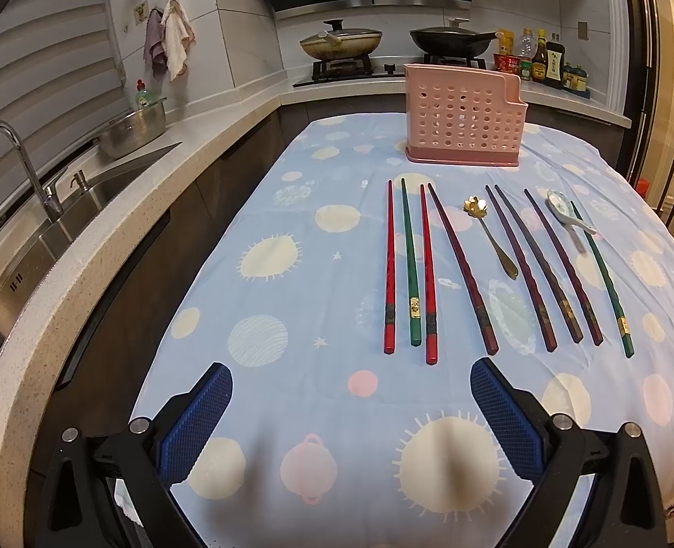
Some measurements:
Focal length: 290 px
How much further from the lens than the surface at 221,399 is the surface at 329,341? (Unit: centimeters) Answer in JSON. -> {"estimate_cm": 10.8}
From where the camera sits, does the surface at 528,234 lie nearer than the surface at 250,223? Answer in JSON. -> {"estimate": true}
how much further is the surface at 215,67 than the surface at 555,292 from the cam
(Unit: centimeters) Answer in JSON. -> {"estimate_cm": 51.0}
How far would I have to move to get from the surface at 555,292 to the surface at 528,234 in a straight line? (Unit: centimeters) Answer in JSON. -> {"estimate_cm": 8.1}
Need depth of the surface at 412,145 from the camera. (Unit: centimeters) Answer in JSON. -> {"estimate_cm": 39.0}
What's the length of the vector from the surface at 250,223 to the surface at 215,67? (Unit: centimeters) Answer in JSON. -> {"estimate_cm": 77.4}
